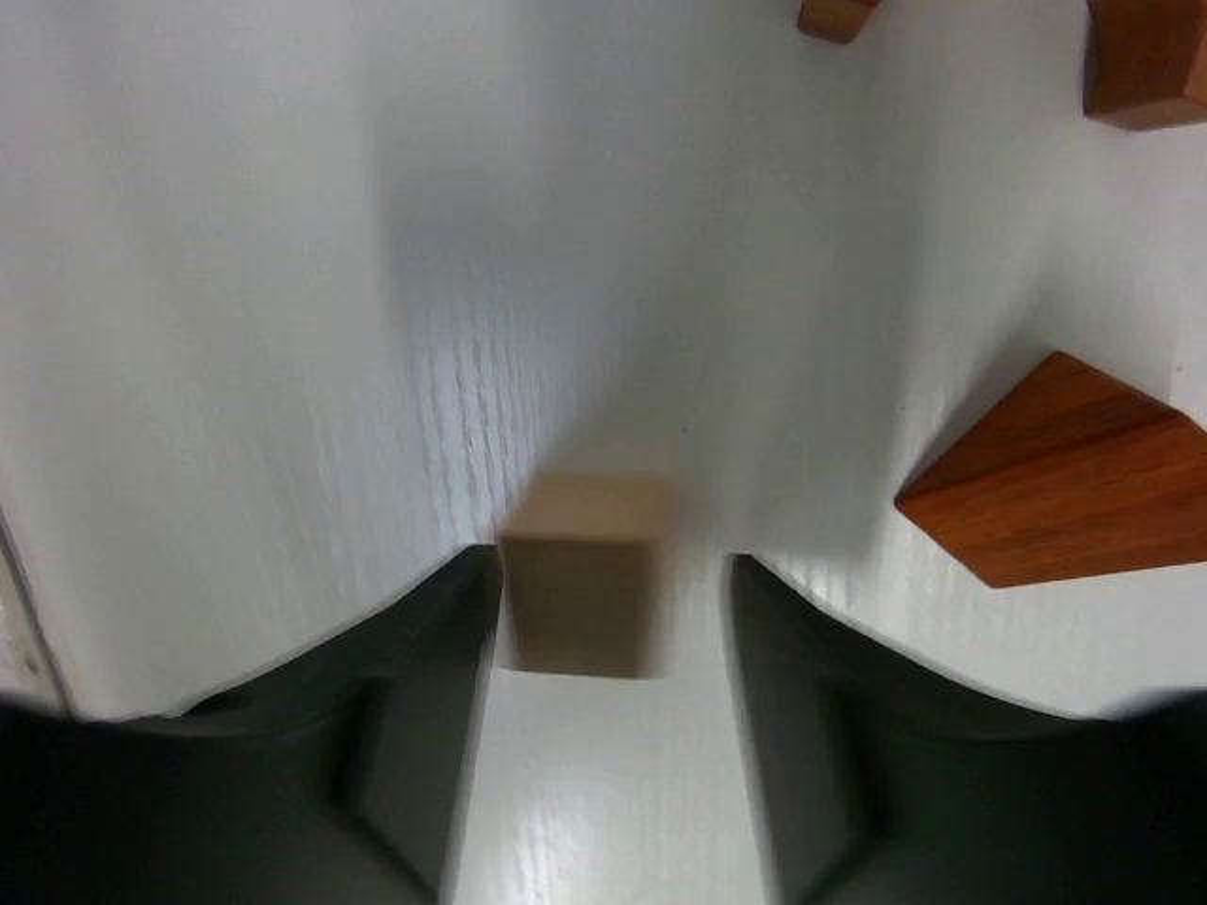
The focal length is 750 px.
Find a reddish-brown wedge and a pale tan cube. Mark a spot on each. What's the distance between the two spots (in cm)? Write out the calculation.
Reddish-brown wedge: pixel (1066, 481), depth ≈ 11.7 cm
Pale tan cube: pixel (581, 574), depth ≈ 13.3 cm
Offset across the image ≈ 7.9 cm
Depth offset = 13.3 - 11.7 = 1.6 cm
Total distance = sqrt(offset across the image^2 + depth offset^2) = sqrt(7.9^2 + 1.6^2) = 8.1 cm
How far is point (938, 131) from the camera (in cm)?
12.4
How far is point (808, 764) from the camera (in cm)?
9.0
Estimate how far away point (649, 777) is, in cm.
18.2
